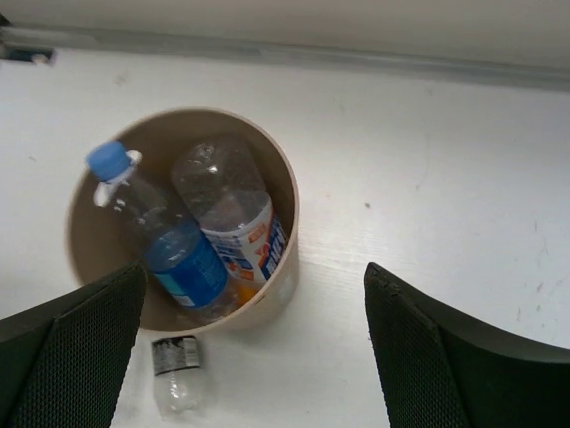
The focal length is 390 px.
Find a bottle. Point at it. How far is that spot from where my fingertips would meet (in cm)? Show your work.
Where the fingertips would meet: at (253, 271), depth ≈ 14.9 cm
Bottle: at (217, 181), depth ≈ 35.0 cm
Forward = object depth - fingertip depth = 35.0 - 14.9 = 20.1 cm
Right of the fingertips ≈ -4.1 cm
Down from the fingertips ≈ -5.8 cm
Distance = √(forward² + right² + down²) = √(20.1² + (-4.1)² + (-5.8)²) = 21.3 cm
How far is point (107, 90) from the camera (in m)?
0.674
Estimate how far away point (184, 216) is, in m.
0.393
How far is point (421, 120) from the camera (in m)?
0.577
